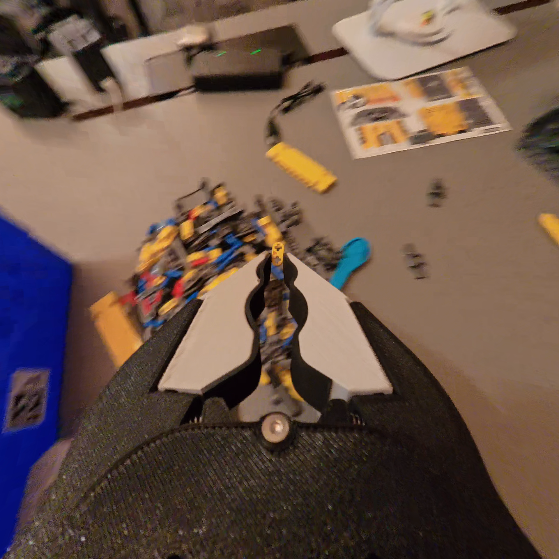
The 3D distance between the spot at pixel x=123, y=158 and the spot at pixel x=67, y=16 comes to 231.9 centimetres.
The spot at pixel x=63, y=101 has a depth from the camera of 34.6 centimetres.
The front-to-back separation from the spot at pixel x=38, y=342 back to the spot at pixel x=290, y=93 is 13.7 centimetres.
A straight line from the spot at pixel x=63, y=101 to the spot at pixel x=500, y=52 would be 64.1 centimetres long.
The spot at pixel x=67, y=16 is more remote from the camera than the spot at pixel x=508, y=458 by 136.2 centimetres.
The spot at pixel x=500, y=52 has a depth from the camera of 33.8 centimetres.
